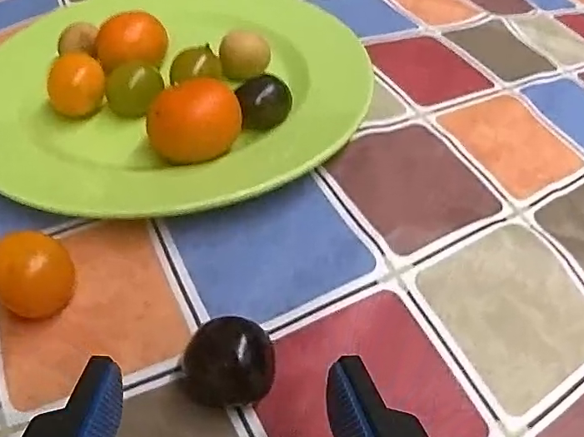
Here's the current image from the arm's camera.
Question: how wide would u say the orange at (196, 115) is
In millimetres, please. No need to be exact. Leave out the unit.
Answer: 40

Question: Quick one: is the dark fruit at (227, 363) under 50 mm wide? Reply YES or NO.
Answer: YES

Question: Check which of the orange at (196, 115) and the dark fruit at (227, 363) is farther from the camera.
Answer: orange

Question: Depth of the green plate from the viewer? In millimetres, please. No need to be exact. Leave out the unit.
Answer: 221

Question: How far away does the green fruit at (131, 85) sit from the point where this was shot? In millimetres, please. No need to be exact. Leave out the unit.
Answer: 237

